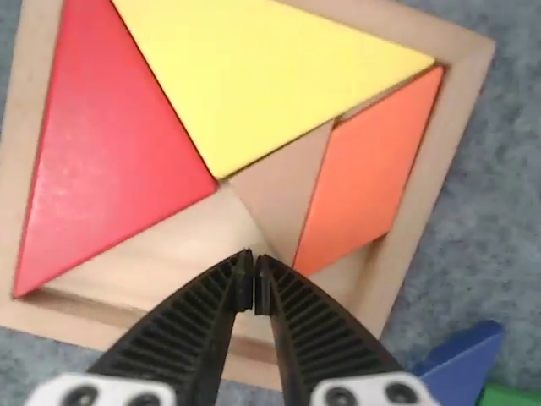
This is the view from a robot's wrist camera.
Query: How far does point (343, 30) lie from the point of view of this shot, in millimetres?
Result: approx. 100 mm
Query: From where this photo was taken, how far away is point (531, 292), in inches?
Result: approx. 5.0 in
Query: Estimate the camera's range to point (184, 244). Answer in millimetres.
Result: approx. 117 mm
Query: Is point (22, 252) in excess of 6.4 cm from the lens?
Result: yes
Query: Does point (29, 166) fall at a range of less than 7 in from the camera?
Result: yes
